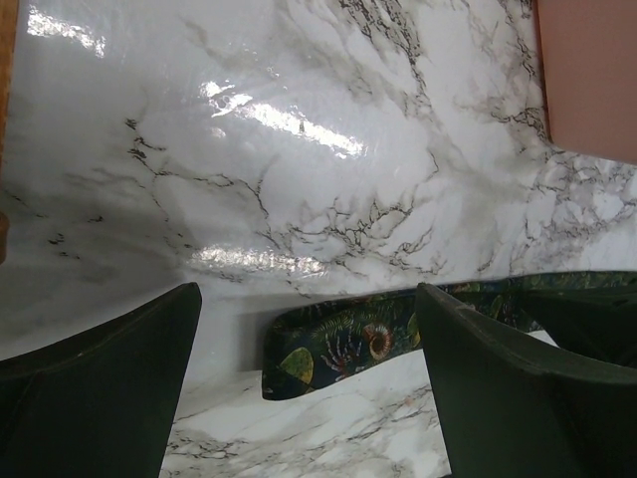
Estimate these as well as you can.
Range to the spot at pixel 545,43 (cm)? 23
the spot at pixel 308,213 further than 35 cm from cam no
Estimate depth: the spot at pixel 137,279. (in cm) 15
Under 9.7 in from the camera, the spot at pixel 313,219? yes
